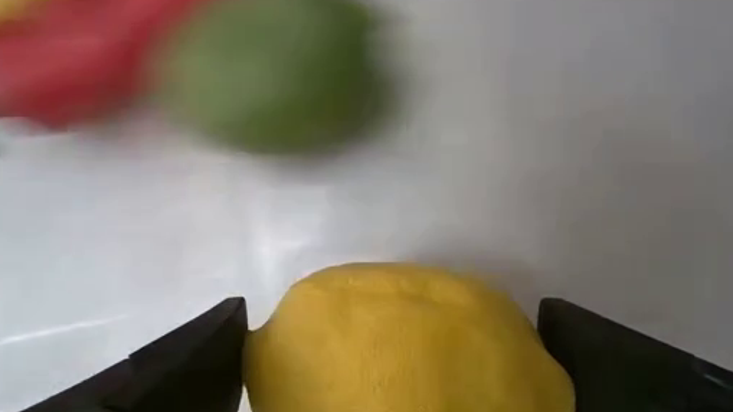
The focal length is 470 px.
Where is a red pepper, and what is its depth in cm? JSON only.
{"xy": [55, 69], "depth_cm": 12.8}
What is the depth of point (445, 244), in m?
0.135
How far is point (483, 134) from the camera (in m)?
0.135
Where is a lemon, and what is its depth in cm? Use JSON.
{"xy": [411, 388], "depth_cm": 7.5}
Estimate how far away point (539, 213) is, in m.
0.130
